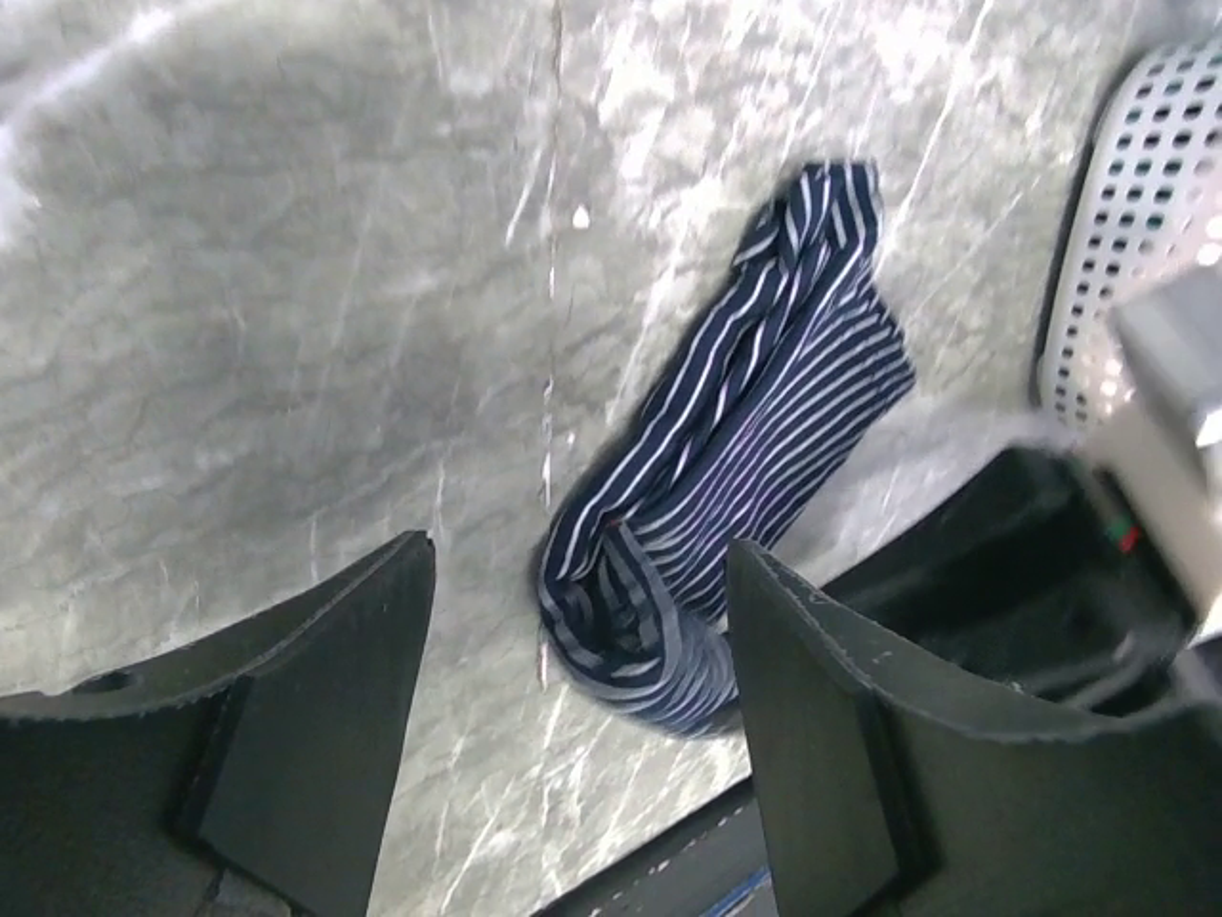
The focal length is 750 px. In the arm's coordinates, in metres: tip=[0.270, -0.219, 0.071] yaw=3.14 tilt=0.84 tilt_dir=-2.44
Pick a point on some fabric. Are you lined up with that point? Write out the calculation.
Fabric: pixel (791, 363)
Where the gripper would land if lowered vertically: (437, 465)
Offset right in the image ≈ 0.127 m
Offset up in the image ≈ 0.009 m
Image right, in the arm's axes = (cos(yaw), sin(yaw)) = (cos(3.14), sin(3.14)) = (-1.000, 0.002)
Image up, in the arm's axes = (-sin(yaw), cos(yaw)) = (-0.002, -1.000)
Move = offset right × image right + offset up × image up = 0.127 × (-1.000, 0.002) + 0.009 × (-0.002, -1.000) = (-0.127, -0.009) m
New position = tip + move = (0.270, -0.219) + (-0.127, -0.009) = (0.143, -0.228) m
Length of the move = √((-0.127)² + (-0.009)²) = 0.127 m
Lined up (within 0.02 m)? 0.127 ≥ 0.02, so no
